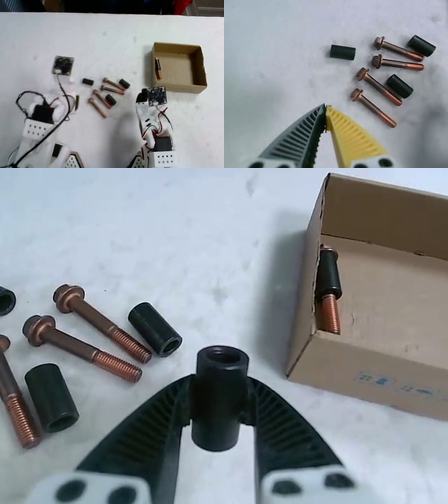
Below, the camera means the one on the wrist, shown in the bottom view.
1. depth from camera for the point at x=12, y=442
16.1 cm
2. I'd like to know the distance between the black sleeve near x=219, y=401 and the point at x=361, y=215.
17.9 cm
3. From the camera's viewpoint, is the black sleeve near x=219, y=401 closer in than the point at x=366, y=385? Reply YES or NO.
YES
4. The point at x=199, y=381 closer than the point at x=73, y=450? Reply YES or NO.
YES
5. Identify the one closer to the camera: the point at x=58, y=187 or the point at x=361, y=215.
The point at x=361, y=215
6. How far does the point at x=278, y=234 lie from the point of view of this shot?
24.8 cm
